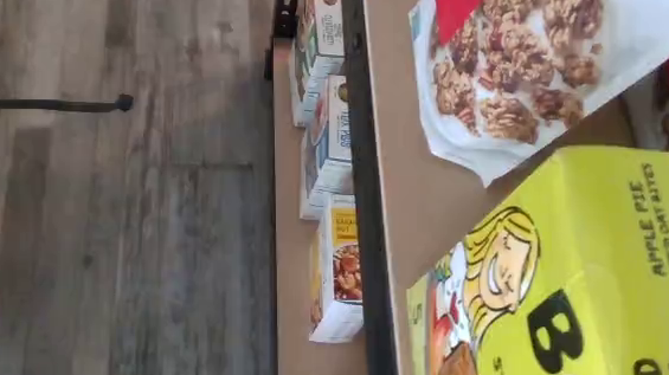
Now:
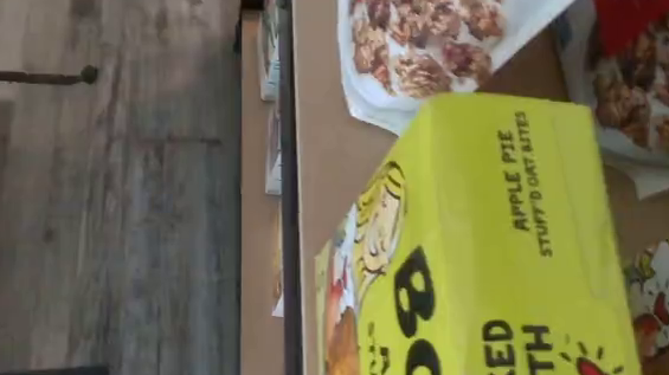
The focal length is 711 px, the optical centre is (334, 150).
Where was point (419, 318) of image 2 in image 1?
[565, 357]
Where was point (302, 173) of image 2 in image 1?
[388, 209]
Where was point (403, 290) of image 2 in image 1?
[541, 329]
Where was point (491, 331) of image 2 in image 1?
[642, 369]
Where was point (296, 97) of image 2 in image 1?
[377, 136]
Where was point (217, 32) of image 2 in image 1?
[247, 59]
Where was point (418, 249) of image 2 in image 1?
[559, 292]
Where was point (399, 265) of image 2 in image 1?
[534, 306]
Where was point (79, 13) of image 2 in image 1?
[114, 42]
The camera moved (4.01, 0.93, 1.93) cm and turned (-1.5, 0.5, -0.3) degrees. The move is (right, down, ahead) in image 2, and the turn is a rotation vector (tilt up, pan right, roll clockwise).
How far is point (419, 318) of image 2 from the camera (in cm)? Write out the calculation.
Same point in image 1: (565, 357)
Lens distortion: small
With the camera's turn undone = (565, 357) rotated by (1.5, -0.5, 0.3) degrees = (555, 338)
Shift in x = 555 - 419 = 136 px
Pixels from centre = 555 - 334 = 221 px
Depth = (focal length * move right - pixels from centre * move ahead) / shift = (711 * 4.01 - 221 * 1.93) / 136 = (2851.11 - 426.53) / 136 = 2424.58 / 136 = 17.8 cm
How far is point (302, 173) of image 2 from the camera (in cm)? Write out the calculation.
Same point in image 1: (388, 209)
Lens distortion: small
With the camera's turn undone = (388, 209) rotated by (1.5, -0.5, 0.3) degrees = (381, 191)
Shift in x = 381 - 302 = 79 px
Pixels from centre = 381 - 334 = 47 px
Depth = (focal length * move right - pixels from centre * move ahead) / shift = (711 * 4.01 - 47 * 1.93) / 79 = (2851.11 - 90.71) / 79 = 2760.4 / 79 = 34.9 cm
